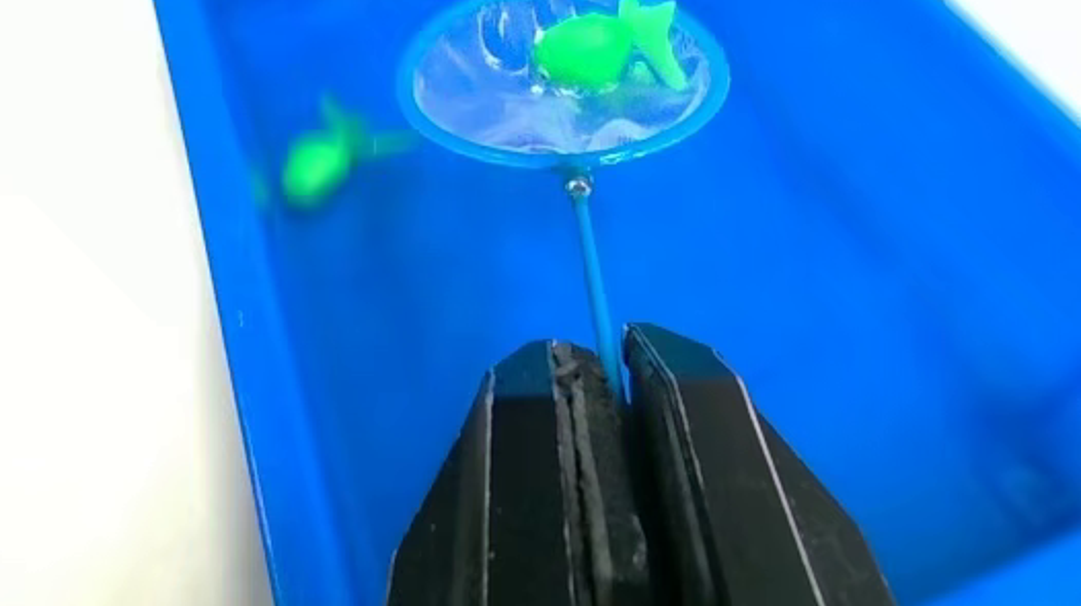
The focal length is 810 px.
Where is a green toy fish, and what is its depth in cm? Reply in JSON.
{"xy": [584, 52], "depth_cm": 19.0}
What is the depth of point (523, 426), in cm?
7.0
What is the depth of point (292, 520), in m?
0.120
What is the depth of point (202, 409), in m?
0.206
